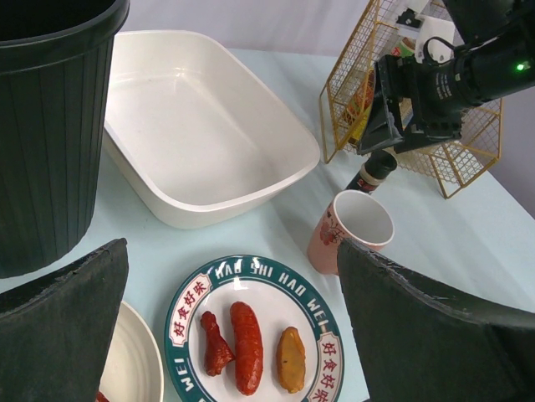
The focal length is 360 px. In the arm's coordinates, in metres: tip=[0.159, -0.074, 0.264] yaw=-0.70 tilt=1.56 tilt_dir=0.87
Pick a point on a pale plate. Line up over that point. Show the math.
Pale plate: pixel (249, 280)
Where the gripper would land: (164, 384)
Error right in the image: about 0.090 m
Error up in the image: about 0.126 m
Image right, in the arm's axes = (cos(yaw), sin(yaw)) = (cos(-0.70), sin(-0.70)) = (0.765, -0.644)
Image up, in the arm's axes = (-sin(yaw), cos(yaw)) = (0.644, 0.765)
Move = error right * image right + error up * image up = 0.090 * (0.765, -0.644) + 0.126 * (0.644, 0.765) = (0.150, 0.038) m
Goal = tip + move = (0.159, -0.074) + (0.150, 0.038) = (0.309, -0.036) m
Distance to move = sqrt(0.150^2 + 0.038^2) = 0.155 m
Lined up to begin with (within 0.02 m)? 0.155 >= 0.02, so no
